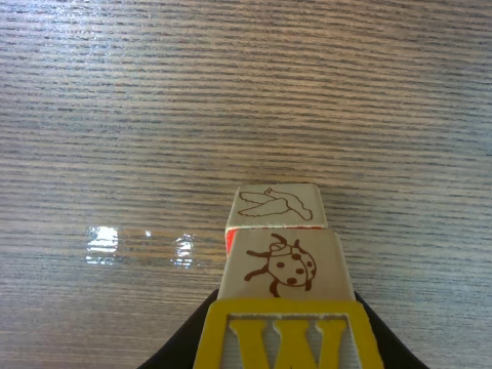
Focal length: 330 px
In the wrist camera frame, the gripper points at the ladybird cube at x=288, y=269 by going up.
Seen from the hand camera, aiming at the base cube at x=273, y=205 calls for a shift up.
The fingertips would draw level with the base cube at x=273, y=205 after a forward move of 2 centimeters.
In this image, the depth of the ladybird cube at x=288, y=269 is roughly 8 centimeters.
